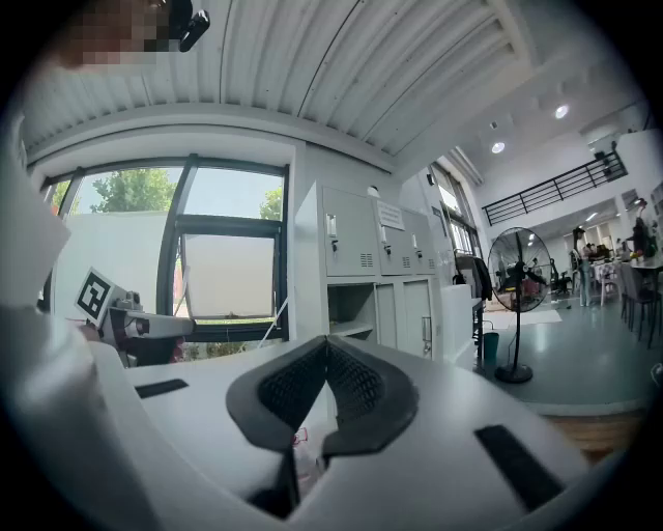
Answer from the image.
### Which is farther from the spot the photo was taken from, pixel (466, 179) or pixel (328, 126)?
Pixel (466, 179).

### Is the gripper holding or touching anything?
Nothing that can be clearly seen.

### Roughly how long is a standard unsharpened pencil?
About 19 cm (7.5 inches).

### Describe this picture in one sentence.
A wide, round-edged view past dark gripper jaws shows a bright white room with large windows, pale lockers, a black standing fan, and people and chairs in the background.

### Estimate the camera's range to pixel (396, 219).
34.6 in.

### is pixel (215, 165) nearer to camera compared to the point located at (421, 317)
Nope.

